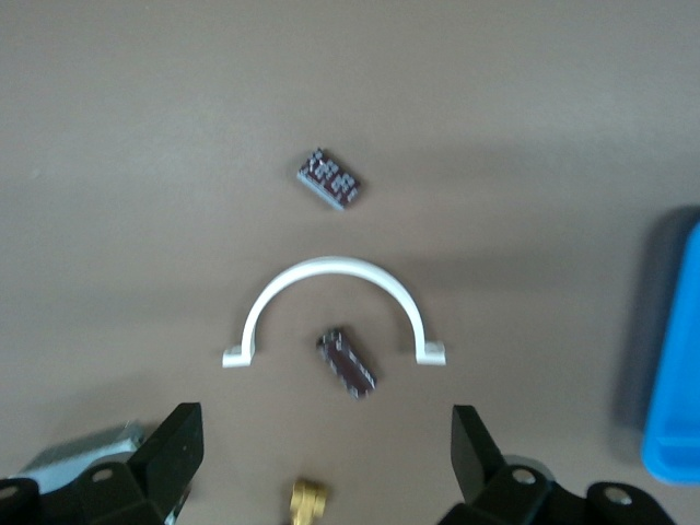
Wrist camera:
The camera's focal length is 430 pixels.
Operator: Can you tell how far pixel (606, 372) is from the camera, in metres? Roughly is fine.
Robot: Around 0.40 metres
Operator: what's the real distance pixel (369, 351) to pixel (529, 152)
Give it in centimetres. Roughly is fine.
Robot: Around 23 centimetres
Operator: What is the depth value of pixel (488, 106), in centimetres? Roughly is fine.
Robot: Around 35 centimetres
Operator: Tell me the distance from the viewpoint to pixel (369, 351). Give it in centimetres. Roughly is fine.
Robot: Around 40 centimetres
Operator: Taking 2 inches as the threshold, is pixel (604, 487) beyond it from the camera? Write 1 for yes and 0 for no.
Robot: 1
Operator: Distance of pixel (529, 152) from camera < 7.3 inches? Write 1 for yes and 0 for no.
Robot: 0
